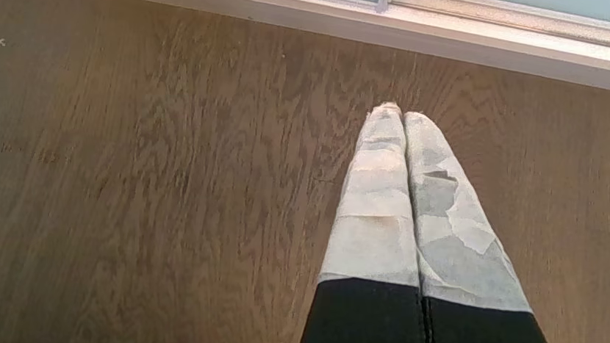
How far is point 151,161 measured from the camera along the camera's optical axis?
0.709 m

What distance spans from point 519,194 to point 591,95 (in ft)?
0.691

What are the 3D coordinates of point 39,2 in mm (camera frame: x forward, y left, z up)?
(765, 410, 263)

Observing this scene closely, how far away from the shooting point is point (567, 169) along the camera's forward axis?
27.31 inches

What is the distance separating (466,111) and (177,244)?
18.44 inches

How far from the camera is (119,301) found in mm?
672

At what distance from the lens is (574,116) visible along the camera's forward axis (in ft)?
2.321

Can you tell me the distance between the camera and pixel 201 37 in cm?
74.5

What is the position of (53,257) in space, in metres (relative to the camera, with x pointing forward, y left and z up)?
(0.687, 0.340, -0.116)

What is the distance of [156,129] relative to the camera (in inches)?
28.30

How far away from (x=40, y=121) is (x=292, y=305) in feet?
1.484

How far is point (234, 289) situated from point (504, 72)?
525mm

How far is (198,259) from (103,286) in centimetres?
12.8

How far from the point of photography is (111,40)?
750 mm

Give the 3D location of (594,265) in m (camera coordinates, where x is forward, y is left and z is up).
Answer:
(0.668, -0.431, -0.141)

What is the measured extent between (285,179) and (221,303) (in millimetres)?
190

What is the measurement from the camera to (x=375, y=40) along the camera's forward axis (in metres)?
0.726

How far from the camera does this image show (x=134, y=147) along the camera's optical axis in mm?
714
